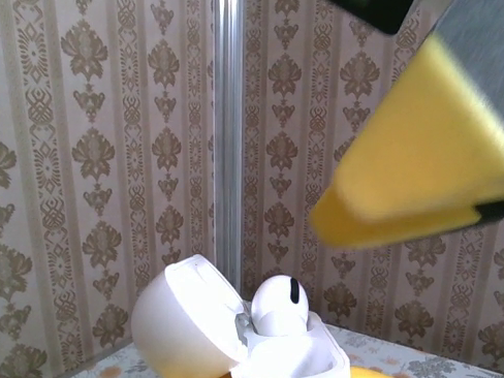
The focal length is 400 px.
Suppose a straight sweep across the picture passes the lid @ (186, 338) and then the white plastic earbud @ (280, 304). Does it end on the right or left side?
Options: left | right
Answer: right
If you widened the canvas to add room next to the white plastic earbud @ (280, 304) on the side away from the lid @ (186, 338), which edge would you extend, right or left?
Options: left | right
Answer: right
